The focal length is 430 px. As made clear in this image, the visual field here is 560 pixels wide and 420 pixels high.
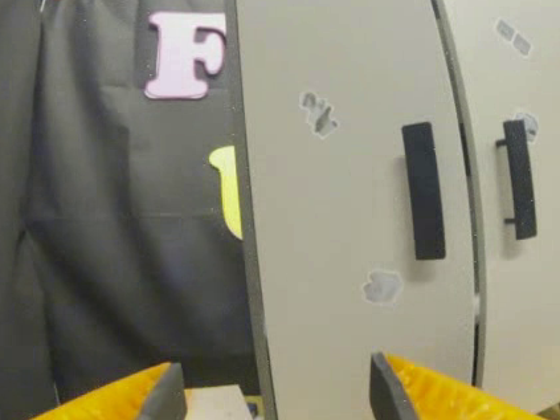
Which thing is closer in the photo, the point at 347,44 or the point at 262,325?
the point at 347,44

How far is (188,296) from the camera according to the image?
1060 mm

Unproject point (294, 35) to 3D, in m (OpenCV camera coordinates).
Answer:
(0.020, -0.254, 0.502)

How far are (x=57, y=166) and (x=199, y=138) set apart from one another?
1.341 feet

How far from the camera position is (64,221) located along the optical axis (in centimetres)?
101.4

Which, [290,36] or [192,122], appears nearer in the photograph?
[290,36]

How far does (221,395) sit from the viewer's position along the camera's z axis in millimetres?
856

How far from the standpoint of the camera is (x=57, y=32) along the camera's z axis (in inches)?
41.87

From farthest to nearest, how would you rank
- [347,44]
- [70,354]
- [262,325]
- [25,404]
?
[70,354] > [25,404] > [262,325] > [347,44]

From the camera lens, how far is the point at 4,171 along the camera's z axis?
92.1 cm

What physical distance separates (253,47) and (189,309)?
0.782 m

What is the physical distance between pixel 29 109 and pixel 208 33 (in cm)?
62.2

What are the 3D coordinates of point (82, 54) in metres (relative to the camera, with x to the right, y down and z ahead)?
(-0.599, -0.514, 1.094)

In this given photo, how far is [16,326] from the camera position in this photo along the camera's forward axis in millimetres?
868

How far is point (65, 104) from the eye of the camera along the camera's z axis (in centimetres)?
105.8

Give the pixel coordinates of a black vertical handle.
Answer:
(422,188)

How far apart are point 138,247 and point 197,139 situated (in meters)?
0.372

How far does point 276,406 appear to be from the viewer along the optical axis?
1.787 feet
